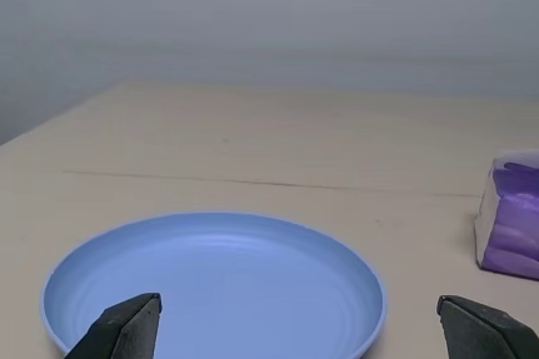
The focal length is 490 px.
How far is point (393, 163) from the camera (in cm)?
57.3
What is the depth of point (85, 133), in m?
0.649
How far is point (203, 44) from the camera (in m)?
1.283
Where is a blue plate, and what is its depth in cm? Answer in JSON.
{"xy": [273, 307], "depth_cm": 28.9}
